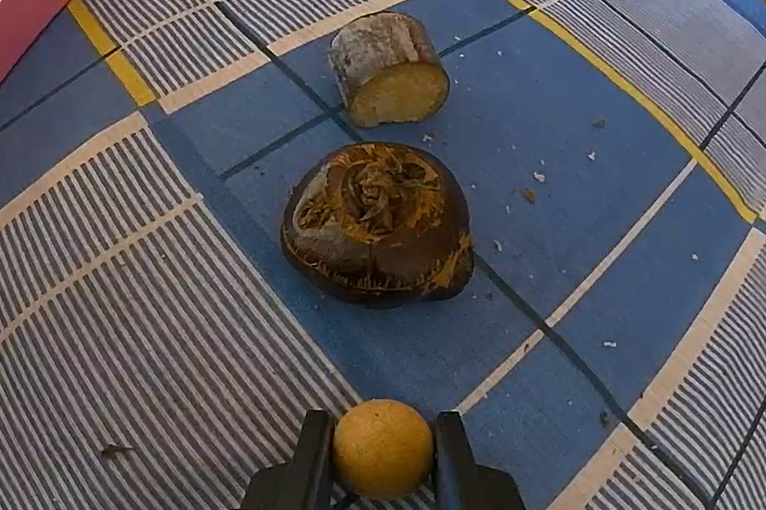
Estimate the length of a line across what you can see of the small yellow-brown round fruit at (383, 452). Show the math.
Real span ≈ 2.2 cm
Edge pixels: (383, 399), (383, 501)
Span in the image = 501 - 399 = 102 px
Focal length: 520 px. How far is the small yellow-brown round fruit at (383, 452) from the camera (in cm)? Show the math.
Depth = focal length · real span / span in the image = 520 · 2.2 / 102 = 11.2 cm
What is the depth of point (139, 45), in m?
0.164
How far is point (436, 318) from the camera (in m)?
0.139
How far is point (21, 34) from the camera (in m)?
0.150
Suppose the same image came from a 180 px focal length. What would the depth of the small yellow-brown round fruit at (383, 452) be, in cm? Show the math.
Depth = focal length · real span / span in the image = 180 · 2.2 / 102 = 3.9 cm
